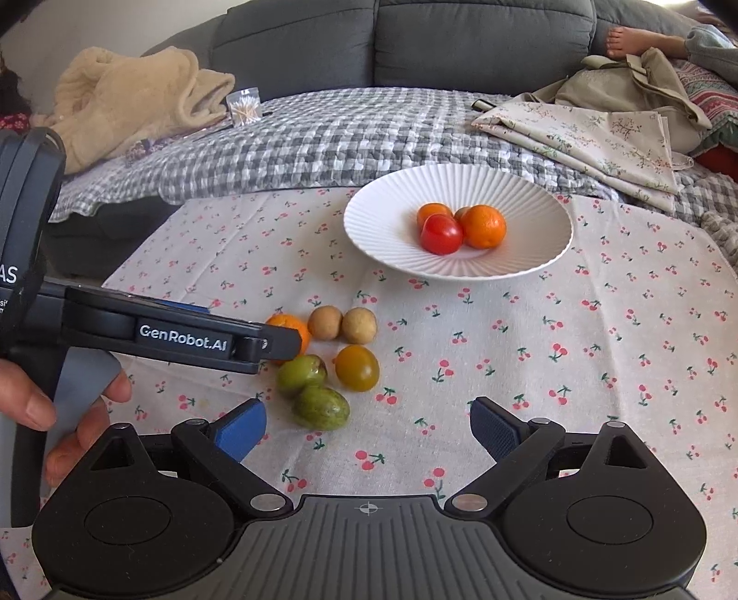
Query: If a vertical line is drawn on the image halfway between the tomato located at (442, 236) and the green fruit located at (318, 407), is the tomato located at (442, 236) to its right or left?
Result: Right.
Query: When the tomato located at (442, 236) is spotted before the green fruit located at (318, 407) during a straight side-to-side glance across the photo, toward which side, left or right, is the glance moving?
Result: Left.
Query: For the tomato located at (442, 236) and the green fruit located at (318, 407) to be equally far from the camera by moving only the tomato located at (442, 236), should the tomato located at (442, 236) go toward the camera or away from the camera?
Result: Toward the camera.
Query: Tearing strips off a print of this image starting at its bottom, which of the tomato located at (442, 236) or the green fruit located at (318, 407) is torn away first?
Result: The green fruit.
